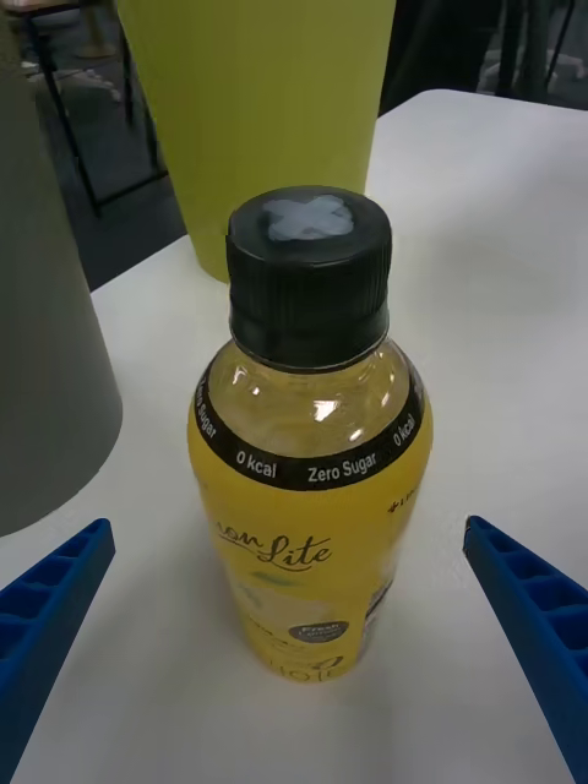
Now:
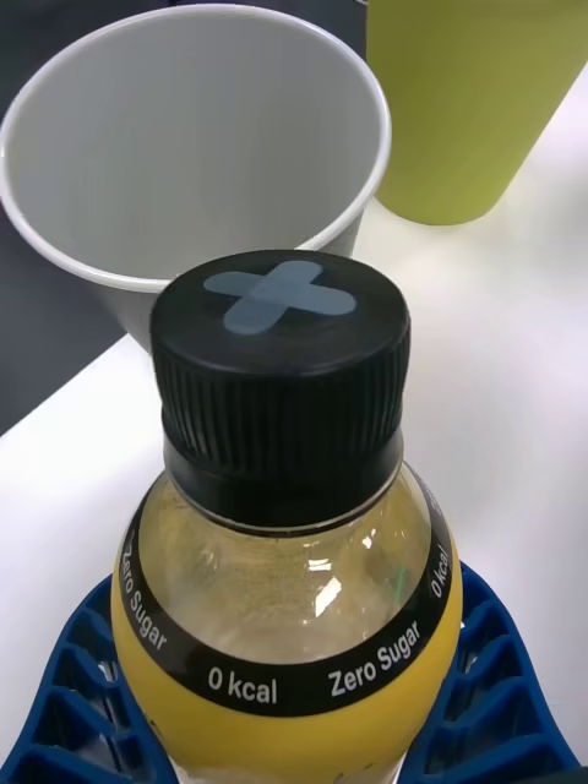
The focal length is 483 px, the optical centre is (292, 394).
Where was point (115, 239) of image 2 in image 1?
out of view
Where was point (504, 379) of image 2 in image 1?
hidden
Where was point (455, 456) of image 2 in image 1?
hidden
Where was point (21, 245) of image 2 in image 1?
out of view
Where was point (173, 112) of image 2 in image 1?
out of view
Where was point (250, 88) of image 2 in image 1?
out of view
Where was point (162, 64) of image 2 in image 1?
out of view
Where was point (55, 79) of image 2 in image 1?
out of view
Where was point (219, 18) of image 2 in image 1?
out of view
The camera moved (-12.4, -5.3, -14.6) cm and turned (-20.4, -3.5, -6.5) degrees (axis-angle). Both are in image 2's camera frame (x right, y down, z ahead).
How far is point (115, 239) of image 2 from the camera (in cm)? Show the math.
In image 1: out of view, so can't triangulate
Estimated depth ≈ 35.8 cm
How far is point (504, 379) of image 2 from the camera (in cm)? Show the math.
In image 1: hidden, so can't triangulate
Estimated depth ≈ 43.9 cm
